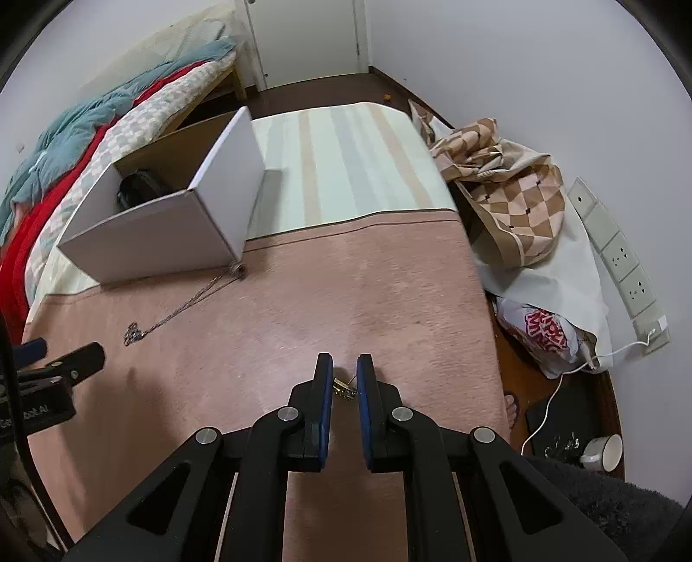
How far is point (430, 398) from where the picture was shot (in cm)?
12.5

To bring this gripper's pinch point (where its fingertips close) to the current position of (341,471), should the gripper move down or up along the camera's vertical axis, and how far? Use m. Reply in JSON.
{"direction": "down", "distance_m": 0.051}

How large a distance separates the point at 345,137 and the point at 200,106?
2.33 metres

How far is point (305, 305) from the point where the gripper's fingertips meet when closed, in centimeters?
4.7

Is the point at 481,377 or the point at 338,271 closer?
the point at 481,377

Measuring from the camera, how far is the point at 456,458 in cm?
6.1

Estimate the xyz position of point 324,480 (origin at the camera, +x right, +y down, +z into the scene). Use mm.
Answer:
(-10, 93, 108)

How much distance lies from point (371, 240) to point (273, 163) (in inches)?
5.55

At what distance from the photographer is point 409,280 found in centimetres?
16.0

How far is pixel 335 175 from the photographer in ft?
0.70

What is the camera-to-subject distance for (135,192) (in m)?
0.20

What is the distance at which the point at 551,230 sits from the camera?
41.7 centimetres

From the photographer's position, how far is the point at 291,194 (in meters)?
0.21

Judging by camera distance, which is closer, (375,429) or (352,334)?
(375,429)

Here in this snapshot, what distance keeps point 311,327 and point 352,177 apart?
0.14 meters

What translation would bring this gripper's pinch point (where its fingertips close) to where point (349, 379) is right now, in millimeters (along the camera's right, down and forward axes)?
(1, 8, 4)

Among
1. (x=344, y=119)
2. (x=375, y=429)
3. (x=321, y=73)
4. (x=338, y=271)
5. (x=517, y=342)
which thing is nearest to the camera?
(x=375, y=429)

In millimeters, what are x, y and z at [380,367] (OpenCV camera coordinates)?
(19, 39, 135)

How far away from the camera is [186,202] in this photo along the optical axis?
0.12 meters

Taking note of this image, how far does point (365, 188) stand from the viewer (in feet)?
0.67

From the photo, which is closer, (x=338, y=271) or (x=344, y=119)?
(x=338, y=271)

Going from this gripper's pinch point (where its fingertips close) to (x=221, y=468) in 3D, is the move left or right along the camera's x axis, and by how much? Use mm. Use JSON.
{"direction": "left", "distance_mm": 36}

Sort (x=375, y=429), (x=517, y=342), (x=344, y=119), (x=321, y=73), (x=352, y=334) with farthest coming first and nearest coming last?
(x=321, y=73) > (x=517, y=342) > (x=344, y=119) > (x=352, y=334) > (x=375, y=429)

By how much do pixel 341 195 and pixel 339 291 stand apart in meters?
0.09

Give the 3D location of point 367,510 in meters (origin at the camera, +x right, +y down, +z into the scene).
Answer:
(0.011, 0.107, 0.098)

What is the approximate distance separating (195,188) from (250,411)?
123 millimetres

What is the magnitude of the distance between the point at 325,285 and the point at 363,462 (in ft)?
0.34
